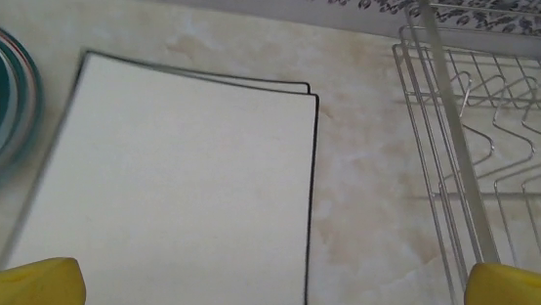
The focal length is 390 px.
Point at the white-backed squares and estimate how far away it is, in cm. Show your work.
Location: (191, 196)
Edges: (37, 181), (310, 221)
Size in the image = sqrt((310 - 37)**2 + (221 - 181)**2) = 276 px
Physical size ~ 22.1 cm
Distance = focal length * physical size / size in the image = 390 * 22.1 / 276 = 31.2 cm
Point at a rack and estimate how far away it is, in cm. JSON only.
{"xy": [493, 148], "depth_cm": 41.9}
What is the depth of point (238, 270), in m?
0.302
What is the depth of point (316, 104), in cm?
37.2
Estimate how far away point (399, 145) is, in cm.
39.8
